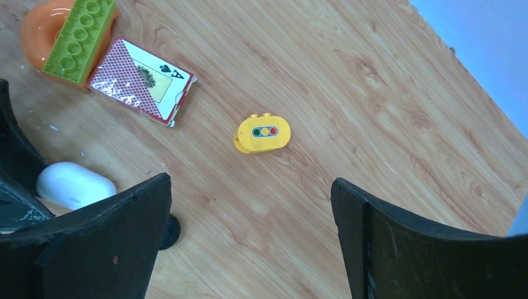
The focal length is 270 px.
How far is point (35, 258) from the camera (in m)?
0.06
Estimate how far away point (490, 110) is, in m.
0.46
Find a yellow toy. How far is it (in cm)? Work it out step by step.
Location: (263, 134)
Edges: (234, 136), (289, 128)
Span in the image = sqrt((289 - 234)^2 + (136 - 128)^2) = 56 px
True span ≈ 6.5 cm
Distance from the camera = focal length * true span / span in the image = 270 * 6.5 / 56 = 31.3 cm
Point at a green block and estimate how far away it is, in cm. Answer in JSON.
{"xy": [70, 59], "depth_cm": 25.9}
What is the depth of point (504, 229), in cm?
43.8
